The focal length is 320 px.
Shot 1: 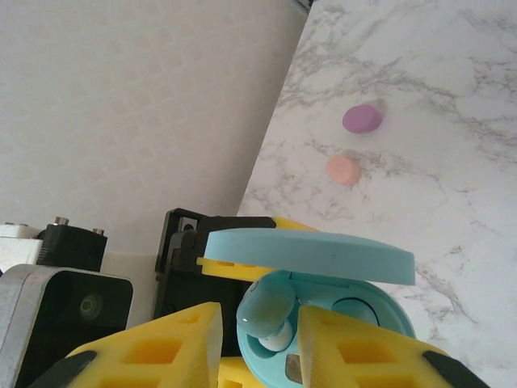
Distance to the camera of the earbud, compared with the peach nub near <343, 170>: closer.
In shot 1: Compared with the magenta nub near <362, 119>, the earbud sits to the left in the photo.
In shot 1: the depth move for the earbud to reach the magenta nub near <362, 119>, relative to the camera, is farther
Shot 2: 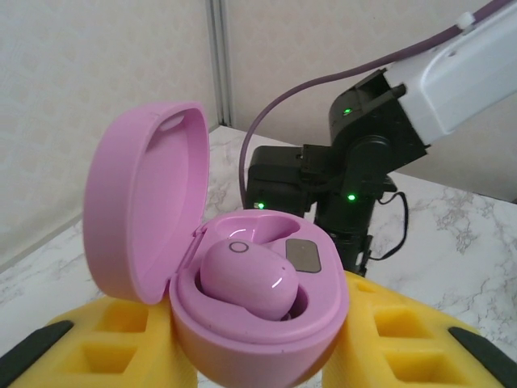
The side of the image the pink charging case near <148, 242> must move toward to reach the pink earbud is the right.
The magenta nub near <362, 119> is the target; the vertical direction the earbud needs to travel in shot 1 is up.
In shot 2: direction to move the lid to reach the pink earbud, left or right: right
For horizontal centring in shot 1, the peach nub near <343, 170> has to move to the left.
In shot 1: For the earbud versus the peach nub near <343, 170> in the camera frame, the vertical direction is down.
